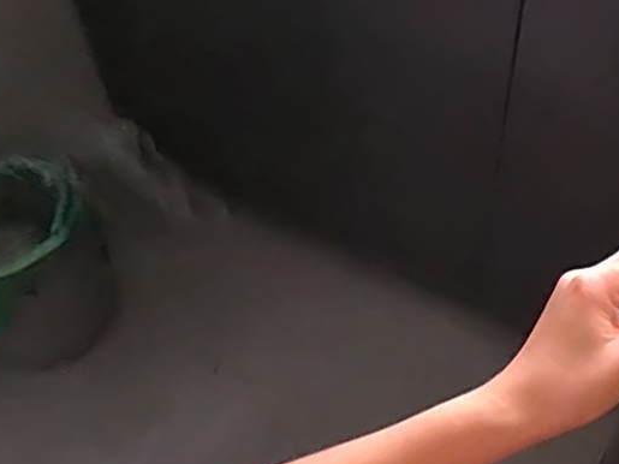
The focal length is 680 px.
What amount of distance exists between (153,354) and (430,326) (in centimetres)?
59.9

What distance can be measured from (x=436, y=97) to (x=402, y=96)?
0.074m

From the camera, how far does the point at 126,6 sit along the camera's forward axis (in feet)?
3.451

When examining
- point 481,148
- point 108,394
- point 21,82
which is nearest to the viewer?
point 21,82

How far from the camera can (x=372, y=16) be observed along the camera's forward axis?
3.981ft

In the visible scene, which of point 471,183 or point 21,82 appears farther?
point 471,183

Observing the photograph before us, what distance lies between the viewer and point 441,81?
4.347 ft

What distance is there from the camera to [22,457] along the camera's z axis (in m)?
1.329

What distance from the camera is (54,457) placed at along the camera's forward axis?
4.464 feet

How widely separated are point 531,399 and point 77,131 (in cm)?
108.0

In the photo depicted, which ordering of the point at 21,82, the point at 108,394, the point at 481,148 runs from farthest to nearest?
1. the point at 481,148
2. the point at 108,394
3. the point at 21,82

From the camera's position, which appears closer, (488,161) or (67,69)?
(67,69)

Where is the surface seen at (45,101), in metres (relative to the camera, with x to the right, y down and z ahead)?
(-0.417, -0.212, 1.168)

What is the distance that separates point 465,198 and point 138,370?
2.412 ft

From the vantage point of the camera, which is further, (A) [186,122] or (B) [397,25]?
(A) [186,122]

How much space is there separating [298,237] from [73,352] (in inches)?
18.16

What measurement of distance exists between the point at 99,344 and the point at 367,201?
1.956 ft

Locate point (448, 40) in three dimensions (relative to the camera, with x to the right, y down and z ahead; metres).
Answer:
(0.267, -0.369, 1.264)

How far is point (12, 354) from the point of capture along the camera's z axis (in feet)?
3.795

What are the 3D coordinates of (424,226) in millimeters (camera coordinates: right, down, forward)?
(260, -12, 1504)

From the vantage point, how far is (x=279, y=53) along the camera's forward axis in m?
1.239

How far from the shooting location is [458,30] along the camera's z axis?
1248mm

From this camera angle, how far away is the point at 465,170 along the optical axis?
144.7cm
